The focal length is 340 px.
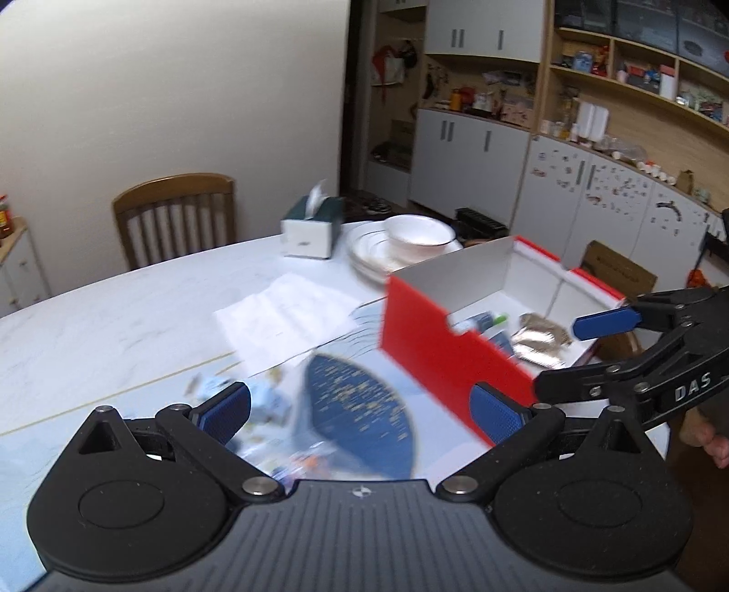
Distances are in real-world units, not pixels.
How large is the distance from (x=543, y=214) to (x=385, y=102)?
5.931 ft

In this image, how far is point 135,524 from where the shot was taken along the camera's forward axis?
1.58 inches

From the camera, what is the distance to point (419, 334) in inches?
14.16

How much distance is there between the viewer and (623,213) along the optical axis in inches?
54.91

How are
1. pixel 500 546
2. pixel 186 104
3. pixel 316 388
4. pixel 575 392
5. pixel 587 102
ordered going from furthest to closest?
pixel 587 102
pixel 186 104
pixel 316 388
pixel 575 392
pixel 500 546

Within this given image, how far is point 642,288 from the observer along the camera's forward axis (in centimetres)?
132.6

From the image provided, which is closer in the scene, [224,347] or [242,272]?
[224,347]

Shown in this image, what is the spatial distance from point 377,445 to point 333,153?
1304mm

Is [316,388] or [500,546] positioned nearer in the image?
[500,546]

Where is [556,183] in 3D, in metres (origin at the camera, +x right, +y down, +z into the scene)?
(1.148, -0.706, 1.692)

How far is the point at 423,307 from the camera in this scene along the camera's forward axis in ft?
1.127

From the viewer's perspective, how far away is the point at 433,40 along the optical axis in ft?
6.476

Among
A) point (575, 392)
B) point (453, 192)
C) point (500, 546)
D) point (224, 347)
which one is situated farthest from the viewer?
point (453, 192)

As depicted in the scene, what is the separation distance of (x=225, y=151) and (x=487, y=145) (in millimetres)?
1688

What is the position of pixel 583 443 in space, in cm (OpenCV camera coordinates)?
(5.6, 3.5, 6.8)

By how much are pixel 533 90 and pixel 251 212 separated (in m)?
2.065

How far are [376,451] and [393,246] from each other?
0.320 m

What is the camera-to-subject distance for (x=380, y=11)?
2206 millimetres

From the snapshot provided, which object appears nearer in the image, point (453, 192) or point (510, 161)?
point (510, 161)

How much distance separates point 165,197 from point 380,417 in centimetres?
107.2

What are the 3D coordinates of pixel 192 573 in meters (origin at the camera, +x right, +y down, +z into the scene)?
(-0.025, 0.040, 0.034)

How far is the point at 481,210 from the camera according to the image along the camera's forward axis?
7.268 ft

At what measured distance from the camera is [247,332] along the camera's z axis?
43.7 centimetres
